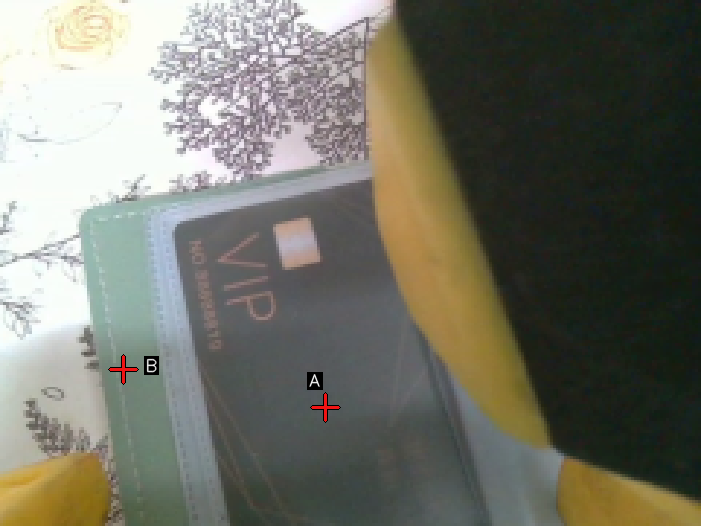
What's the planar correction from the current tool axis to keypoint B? It needs 0.048 m left and 0.012 m up.
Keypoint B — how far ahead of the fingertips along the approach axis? Around 0.016 m forward.
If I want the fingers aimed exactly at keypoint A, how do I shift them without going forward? 0.005 m left and 0.006 m up should do it.
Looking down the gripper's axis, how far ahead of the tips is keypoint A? Close to 0.012 m.
